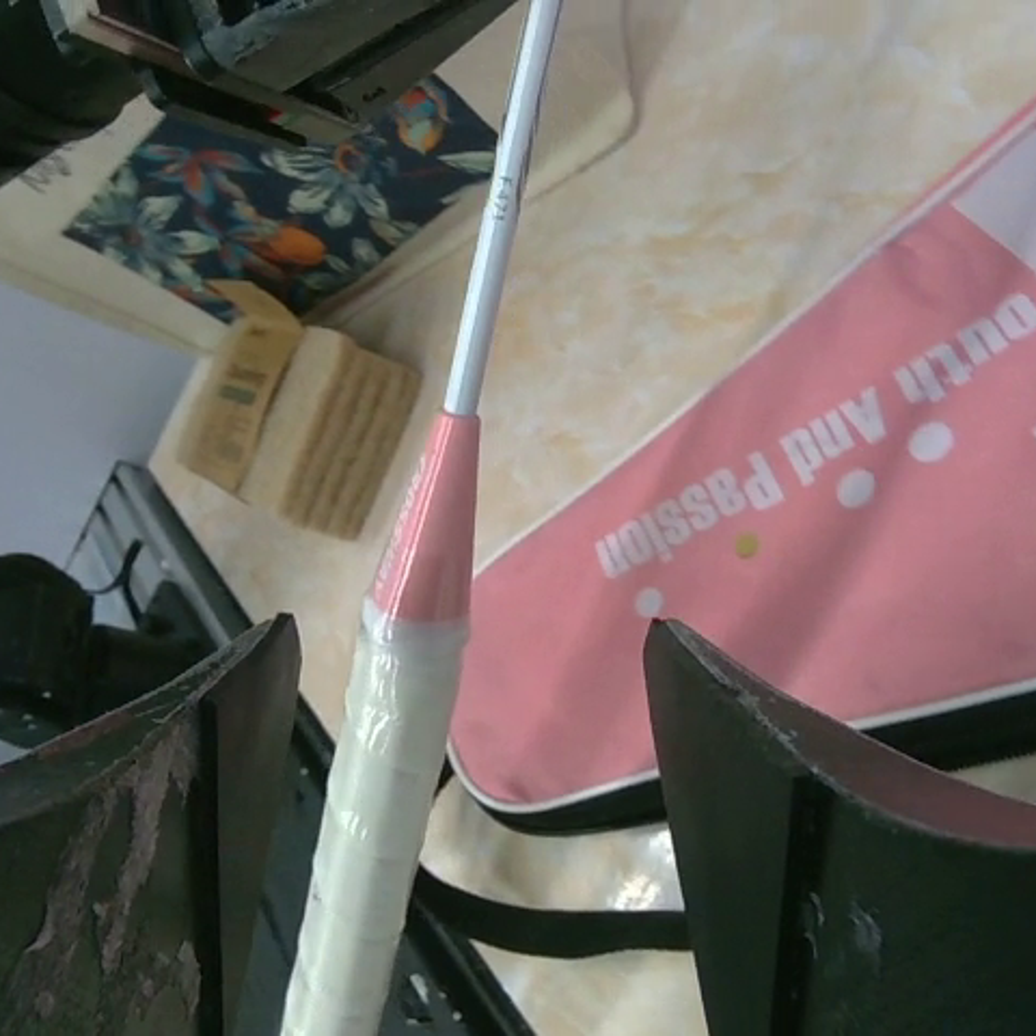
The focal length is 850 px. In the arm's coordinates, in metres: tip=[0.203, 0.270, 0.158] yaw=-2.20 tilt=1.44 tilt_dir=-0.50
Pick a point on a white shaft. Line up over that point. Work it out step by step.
White shaft: at (404, 674)
Going straight down, the gripper lands at: (812, 767)
Gap right in the picture ≈ -0.035 m
Gap up in the picture ≈ 0.005 m
Picture right, in the arm's axes = (cos(yaw), sin(yaw)) = (cos(-2.20), sin(-2.20)) = (-0.589, -0.808)
Picture up, in the arm's axes = (-sin(yaw), cos(yaw)) = (0.808, -0.589)
Move = gap right × picture right + gap up × picture up = -0.035 × (-0.589, -0.808) + 0.005 × (0.808, -0.589) = (0.025, 0.025) m
Target = tip + move = (0.203, 0.270) + (0.025, 0.025) = (0.228, 0.295) m
Distance to move = √(0.025² + 0.025²) = 0.035 m
Lined up before moving (within 0.02 m)? 0.035 ≥ 0.02, so no
